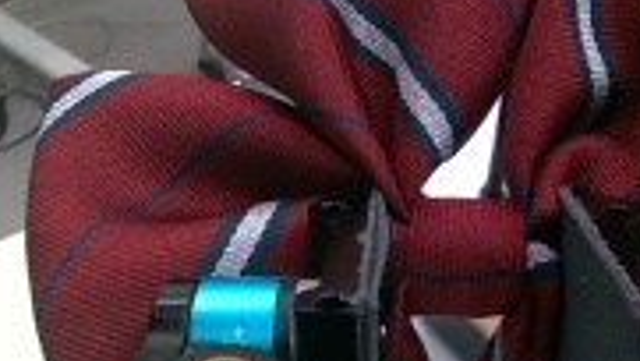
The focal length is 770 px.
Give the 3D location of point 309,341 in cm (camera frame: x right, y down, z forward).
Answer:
(-0.1, 1.6, 7.5)

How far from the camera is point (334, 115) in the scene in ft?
0.32

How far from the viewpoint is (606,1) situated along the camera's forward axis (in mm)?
93

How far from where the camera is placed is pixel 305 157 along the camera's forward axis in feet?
0.33

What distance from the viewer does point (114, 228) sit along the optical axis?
0.322ft

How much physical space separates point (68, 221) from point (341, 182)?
34mm

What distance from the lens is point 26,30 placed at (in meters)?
1.67

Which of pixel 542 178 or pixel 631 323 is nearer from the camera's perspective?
pixel 631 323

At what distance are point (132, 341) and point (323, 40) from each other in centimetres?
4.5

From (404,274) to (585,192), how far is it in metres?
0.03

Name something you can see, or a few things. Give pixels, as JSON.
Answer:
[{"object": "striped bow tie", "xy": [634, 58]}]

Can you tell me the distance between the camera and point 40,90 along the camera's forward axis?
5.263 feet

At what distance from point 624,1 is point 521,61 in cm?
1.4

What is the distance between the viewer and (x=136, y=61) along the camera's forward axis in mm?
1696

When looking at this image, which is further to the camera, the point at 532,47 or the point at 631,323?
the point at 532,47

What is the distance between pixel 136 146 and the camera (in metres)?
0.10

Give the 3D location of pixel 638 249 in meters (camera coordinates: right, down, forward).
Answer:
(0.035, 0.007, 0.081)
